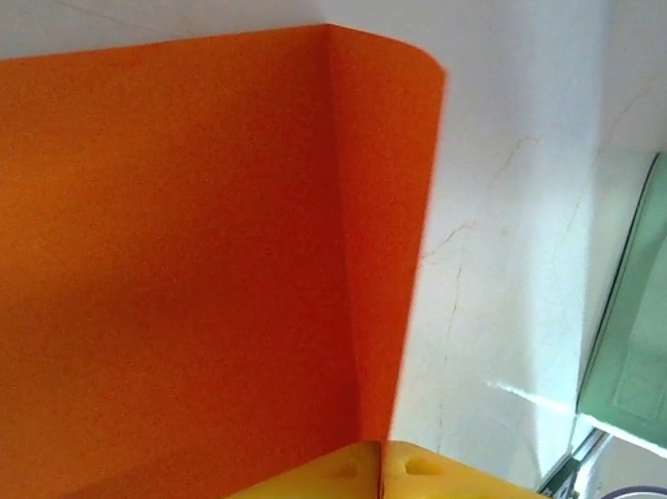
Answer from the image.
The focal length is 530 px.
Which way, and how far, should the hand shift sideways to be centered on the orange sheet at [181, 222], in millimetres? It comes to 41 mm to the left.
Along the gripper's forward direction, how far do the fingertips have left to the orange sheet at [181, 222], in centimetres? About 3 cm.
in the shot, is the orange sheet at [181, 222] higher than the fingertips Yes.
